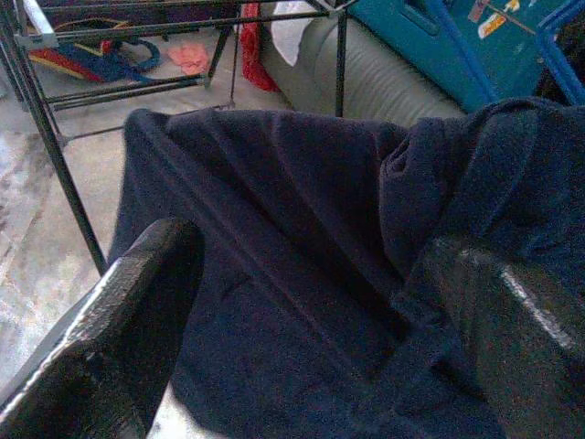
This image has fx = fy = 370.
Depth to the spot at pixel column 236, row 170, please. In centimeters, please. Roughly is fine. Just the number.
14
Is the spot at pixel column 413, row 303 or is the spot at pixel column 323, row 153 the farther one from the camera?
spot at pixel column 323, row 153
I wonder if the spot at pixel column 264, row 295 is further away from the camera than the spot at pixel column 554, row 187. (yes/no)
yes
